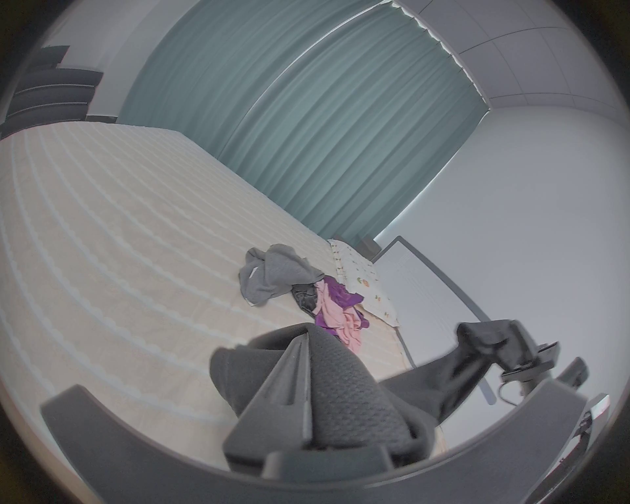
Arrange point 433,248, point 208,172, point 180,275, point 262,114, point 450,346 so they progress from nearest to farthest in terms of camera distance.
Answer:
point 180,275, point 450,346, point 208,172, point 433,248, point 262,114

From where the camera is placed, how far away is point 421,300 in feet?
2.943

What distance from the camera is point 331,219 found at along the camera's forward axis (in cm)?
166.0

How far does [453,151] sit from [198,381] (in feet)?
7.780

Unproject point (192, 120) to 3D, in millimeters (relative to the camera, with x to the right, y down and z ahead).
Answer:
(-1134, -1225, 1115)

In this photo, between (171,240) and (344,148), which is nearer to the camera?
(171,240)

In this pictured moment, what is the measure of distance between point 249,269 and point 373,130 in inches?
61.47

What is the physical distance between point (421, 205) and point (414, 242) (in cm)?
45.8

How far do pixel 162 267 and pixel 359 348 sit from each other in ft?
1.988

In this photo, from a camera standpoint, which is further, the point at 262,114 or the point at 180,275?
the point at 262,114

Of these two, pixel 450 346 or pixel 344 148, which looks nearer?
pixel 450 346

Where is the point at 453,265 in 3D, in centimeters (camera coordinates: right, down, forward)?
(83.7, 7.9, 84.8)

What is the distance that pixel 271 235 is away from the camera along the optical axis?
782 mm

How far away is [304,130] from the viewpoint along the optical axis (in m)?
1.256

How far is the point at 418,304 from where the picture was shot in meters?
0.895

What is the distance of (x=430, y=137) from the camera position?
1271mm

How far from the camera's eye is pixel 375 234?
1.749 metres

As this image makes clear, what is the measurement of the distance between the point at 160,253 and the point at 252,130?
1.417m

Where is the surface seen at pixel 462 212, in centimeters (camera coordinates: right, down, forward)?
(107.3, -28.7, 97.0)

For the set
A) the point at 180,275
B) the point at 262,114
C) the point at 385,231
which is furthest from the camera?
the point at 385,231

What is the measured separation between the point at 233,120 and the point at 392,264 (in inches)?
71.90

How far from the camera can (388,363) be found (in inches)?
24.13

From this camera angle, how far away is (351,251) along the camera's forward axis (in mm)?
1256
